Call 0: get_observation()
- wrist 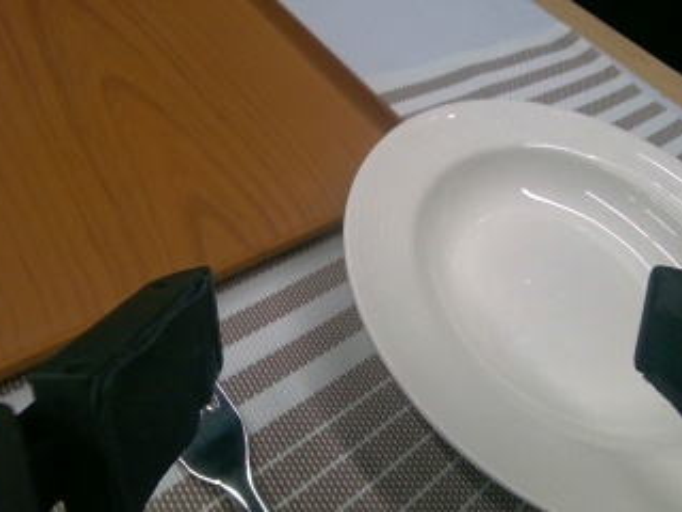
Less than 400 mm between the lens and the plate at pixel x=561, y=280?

yes

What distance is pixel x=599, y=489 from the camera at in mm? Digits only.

135

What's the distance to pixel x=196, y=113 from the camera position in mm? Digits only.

257

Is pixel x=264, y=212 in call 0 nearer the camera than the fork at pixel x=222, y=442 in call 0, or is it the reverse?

fork at pixel x=222, y=442 in call 0

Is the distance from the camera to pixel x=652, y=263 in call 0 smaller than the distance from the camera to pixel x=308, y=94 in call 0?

yes

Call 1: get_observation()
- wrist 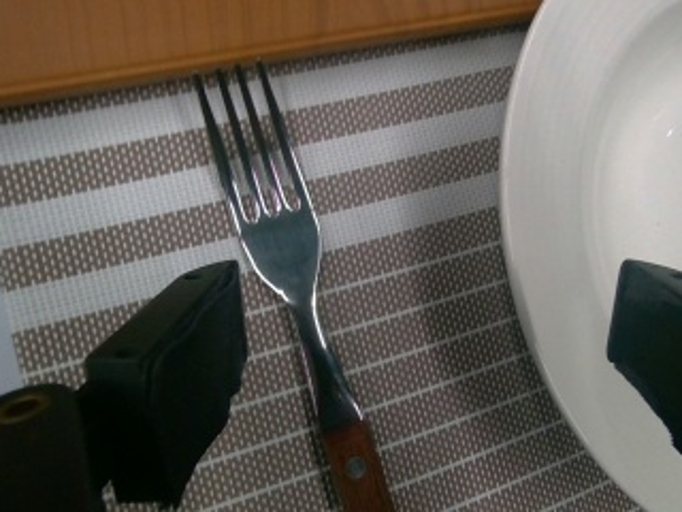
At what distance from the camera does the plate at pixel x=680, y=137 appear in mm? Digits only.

154

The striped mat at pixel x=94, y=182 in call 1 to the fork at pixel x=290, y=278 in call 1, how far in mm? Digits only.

61

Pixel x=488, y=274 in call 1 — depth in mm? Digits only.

149

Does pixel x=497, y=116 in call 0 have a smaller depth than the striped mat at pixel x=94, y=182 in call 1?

no

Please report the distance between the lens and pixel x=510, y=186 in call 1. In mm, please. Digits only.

116

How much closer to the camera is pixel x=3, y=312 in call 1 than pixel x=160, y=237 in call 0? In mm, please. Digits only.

74

